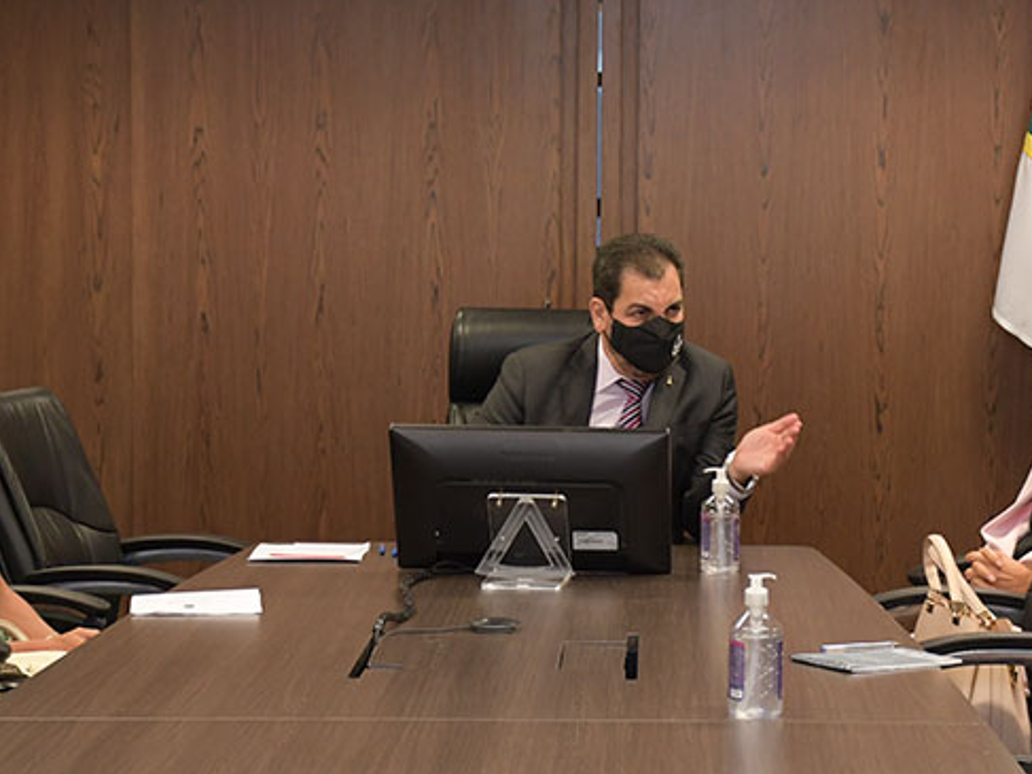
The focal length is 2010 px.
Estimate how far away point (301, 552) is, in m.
4.32
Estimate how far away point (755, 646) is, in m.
2.79
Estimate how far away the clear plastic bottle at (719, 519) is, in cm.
412.5
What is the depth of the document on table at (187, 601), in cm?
365.2
